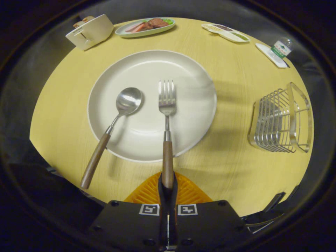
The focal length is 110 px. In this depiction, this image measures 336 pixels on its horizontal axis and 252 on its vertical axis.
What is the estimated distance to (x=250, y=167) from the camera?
171 millimetres

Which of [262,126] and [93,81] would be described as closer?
[262,126]

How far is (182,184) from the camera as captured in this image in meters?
0.105

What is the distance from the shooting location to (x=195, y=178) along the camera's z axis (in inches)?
6.91

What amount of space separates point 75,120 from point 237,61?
0.437 metres

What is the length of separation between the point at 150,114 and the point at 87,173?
147mm

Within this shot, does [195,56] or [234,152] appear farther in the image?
[195,56]

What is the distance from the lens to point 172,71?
0.668 ft

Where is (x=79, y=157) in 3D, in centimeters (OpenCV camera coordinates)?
(-19.5, 7.8, 18.8)

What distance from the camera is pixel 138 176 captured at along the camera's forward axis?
0.181m

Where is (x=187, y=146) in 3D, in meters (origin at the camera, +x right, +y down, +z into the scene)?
(0.027, 0.032, 0.153)

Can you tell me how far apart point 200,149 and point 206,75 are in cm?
14.9

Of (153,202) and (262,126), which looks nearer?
(153,202)

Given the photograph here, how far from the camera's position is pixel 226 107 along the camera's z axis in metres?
0.194

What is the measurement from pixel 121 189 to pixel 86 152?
0.112 m

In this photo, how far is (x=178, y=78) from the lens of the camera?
201mm

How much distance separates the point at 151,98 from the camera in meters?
0.200
